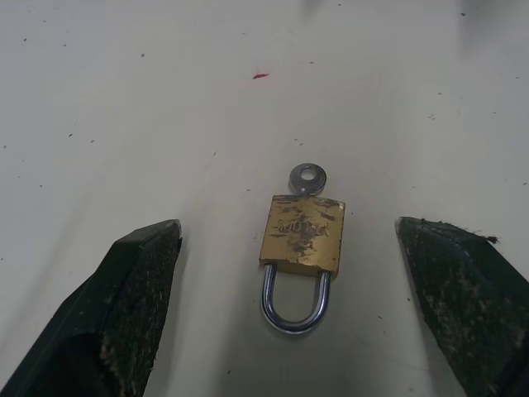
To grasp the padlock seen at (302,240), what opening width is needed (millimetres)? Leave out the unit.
22
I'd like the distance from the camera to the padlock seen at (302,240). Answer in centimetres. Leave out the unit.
9.5
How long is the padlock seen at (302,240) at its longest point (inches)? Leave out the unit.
2.2
